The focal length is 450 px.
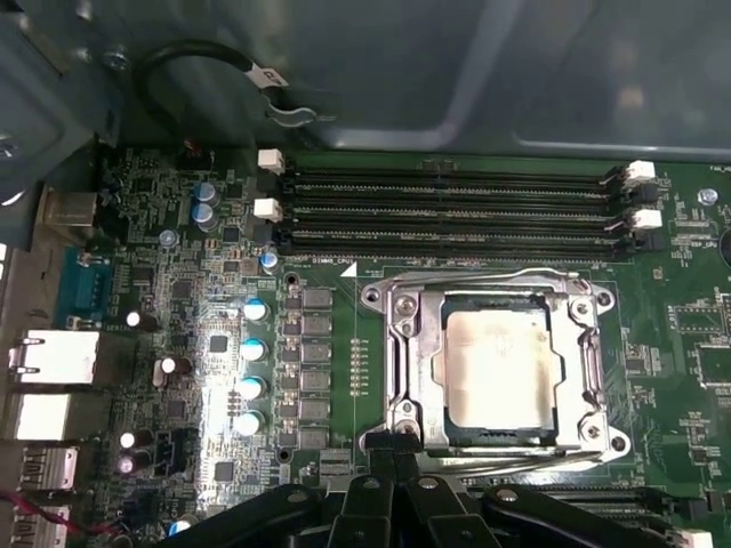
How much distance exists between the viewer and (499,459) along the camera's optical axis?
0.168 metres

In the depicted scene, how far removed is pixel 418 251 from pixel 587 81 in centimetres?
8.4

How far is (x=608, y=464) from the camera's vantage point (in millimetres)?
172

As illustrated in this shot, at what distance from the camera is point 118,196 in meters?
0.187

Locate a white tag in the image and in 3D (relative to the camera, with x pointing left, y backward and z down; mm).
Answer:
[264, 74], at (34, -152, -69)

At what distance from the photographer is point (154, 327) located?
0.175 metres

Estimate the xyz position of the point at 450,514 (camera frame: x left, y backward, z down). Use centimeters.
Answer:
(-1.9, -9.8, 5.1)

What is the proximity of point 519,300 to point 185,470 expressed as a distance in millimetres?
142

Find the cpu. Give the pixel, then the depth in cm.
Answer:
(499, 363), 17.0 cm

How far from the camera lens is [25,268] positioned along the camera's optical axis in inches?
5.83

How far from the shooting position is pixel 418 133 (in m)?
0.189

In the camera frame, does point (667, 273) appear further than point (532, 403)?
Yes

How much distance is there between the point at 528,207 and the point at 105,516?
20.1cm

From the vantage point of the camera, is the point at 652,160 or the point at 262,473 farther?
the point at 652,160

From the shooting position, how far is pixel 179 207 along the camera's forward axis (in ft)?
0.615

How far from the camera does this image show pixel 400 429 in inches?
6.56

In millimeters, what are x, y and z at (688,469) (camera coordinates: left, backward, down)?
(-125, -173, 74)

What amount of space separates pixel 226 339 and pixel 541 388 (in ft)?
0.400

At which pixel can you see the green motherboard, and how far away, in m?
[218, 344], 0.175 m

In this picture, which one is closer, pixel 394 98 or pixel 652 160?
pixel 394 98
